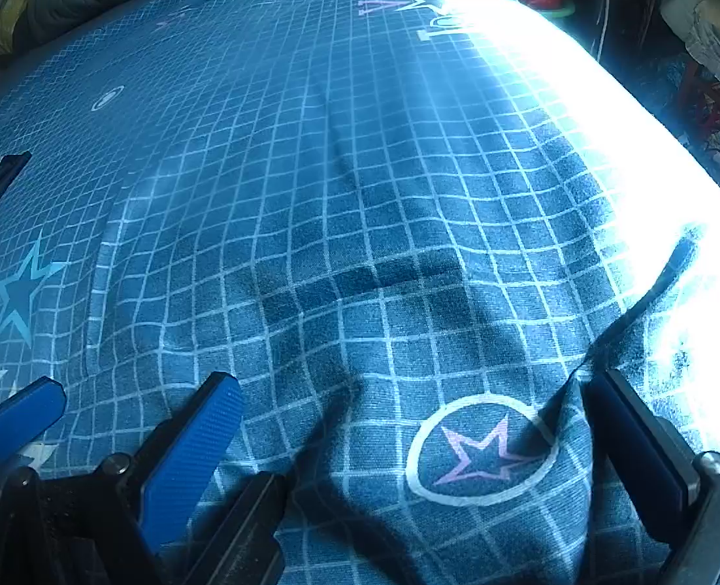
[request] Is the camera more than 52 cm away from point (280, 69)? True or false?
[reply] False
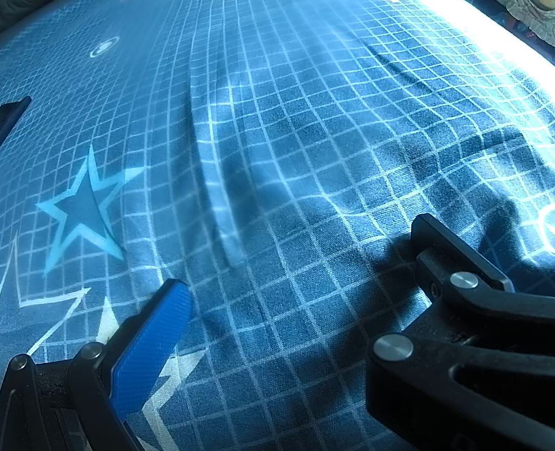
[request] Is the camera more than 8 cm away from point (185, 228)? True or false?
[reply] True
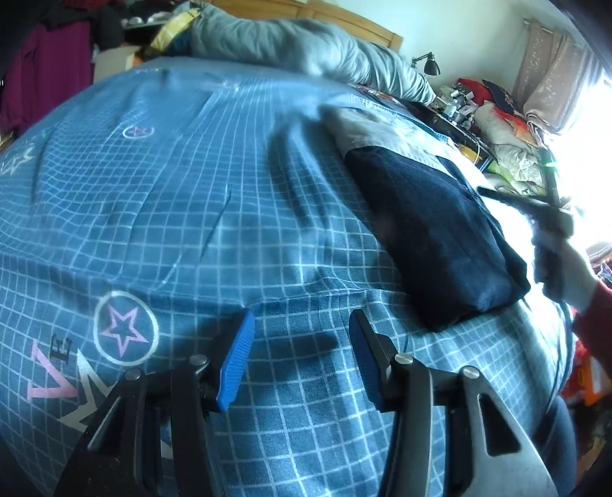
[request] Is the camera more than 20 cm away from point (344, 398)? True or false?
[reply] False
